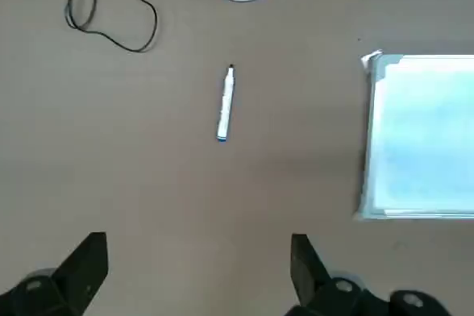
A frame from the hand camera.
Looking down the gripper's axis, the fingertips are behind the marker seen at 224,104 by 41.2 centimeters.
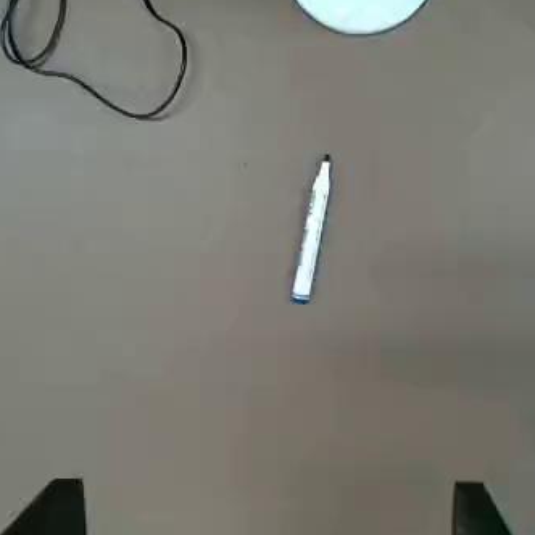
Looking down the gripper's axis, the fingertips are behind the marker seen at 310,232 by 42.3 centimeters.
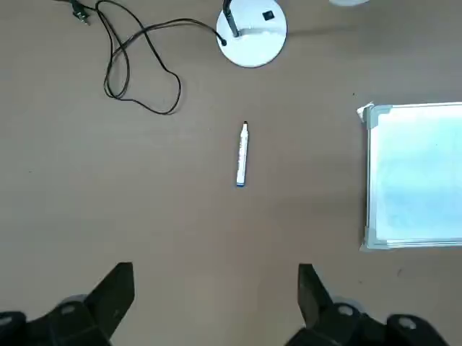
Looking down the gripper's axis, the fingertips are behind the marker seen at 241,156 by 43.4 centimeters.
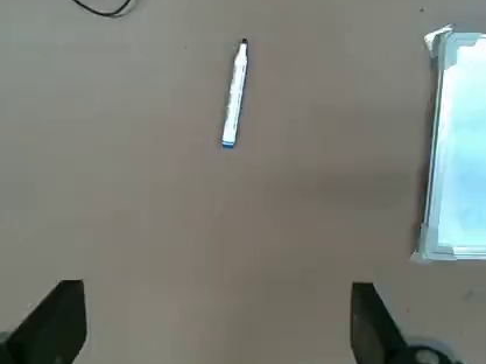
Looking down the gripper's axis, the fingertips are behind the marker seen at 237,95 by 41.8 centimeters.
